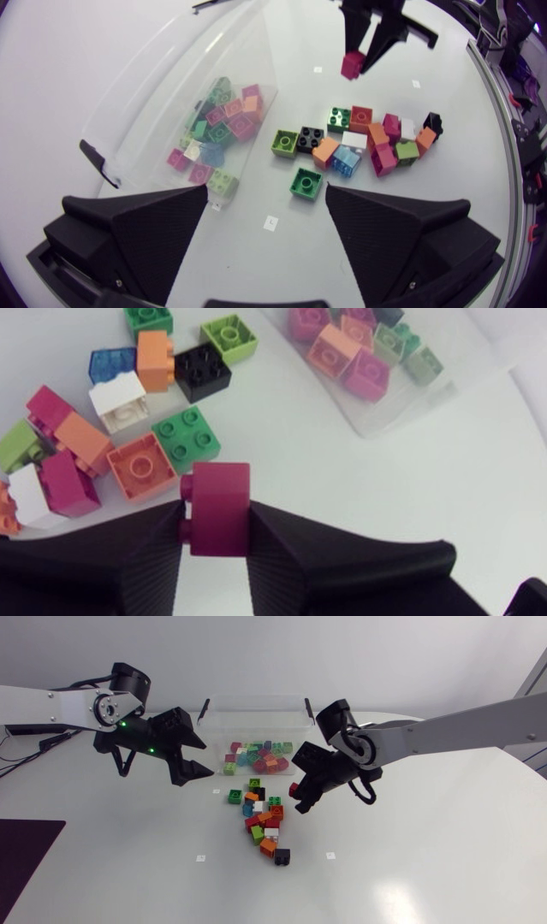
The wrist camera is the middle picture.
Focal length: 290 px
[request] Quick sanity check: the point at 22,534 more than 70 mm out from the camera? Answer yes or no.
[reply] Yes
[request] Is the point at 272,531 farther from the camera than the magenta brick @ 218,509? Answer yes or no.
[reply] No
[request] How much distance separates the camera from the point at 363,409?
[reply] 20.8 cm
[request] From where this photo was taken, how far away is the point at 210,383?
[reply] 18.4 cm
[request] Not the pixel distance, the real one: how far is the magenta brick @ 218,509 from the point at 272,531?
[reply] 2.9 cm
